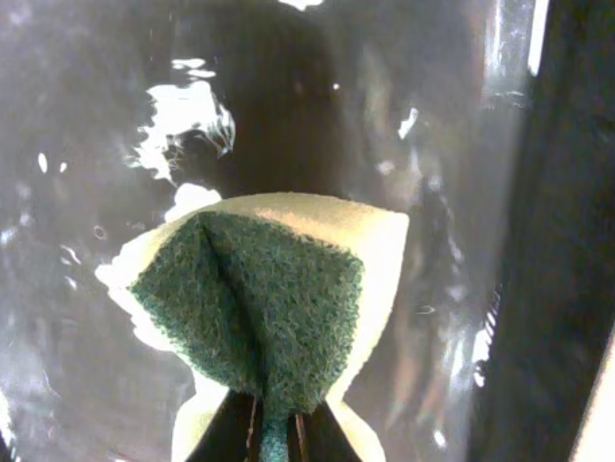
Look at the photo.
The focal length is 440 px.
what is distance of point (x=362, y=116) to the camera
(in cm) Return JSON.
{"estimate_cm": 11.7}

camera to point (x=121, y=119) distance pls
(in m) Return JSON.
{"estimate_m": 0.111}

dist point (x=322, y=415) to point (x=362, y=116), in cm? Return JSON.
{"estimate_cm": 7.7}

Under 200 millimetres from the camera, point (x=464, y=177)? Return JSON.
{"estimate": true}

